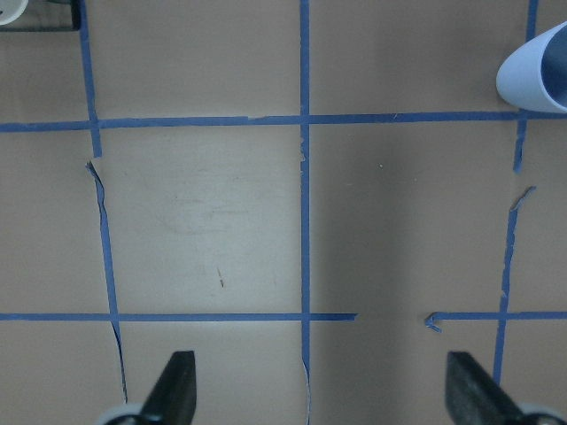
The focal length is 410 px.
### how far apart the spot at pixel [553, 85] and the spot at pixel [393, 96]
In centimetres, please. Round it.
about 17 cm

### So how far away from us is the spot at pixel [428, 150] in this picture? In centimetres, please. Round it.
about 47 cm

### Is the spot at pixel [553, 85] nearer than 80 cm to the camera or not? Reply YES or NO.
YES

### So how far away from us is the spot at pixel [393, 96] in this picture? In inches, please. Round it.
about 18 in

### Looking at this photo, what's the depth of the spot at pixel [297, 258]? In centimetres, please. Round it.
about 50 cm

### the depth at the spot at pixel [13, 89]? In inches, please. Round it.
about 18 in

